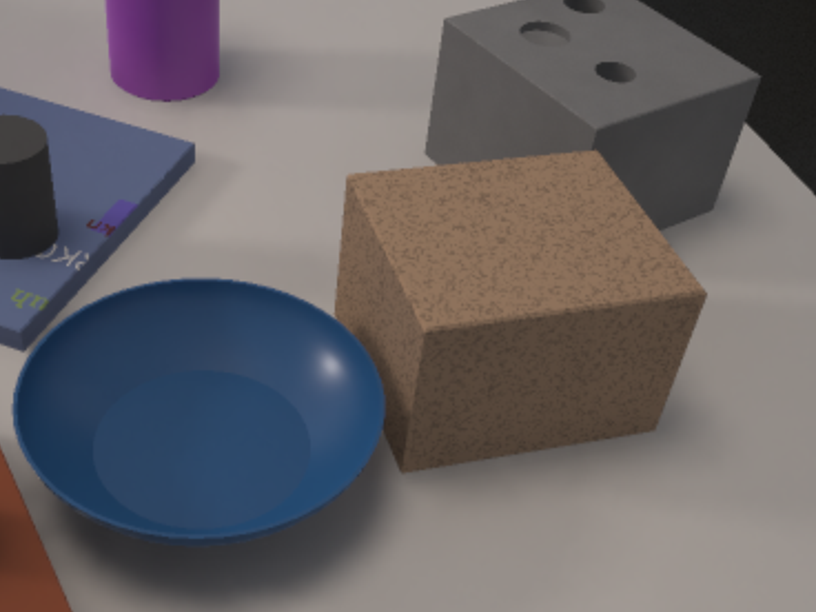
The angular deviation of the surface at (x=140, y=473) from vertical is 90 degrees.
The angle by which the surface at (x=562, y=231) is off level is 0 degrees.
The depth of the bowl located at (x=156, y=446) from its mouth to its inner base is 1.9 cm.
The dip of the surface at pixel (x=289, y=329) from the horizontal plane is 51 degrees.
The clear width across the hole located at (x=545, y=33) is 1.8 cm.
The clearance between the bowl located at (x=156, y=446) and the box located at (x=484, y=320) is 0.4 cm.
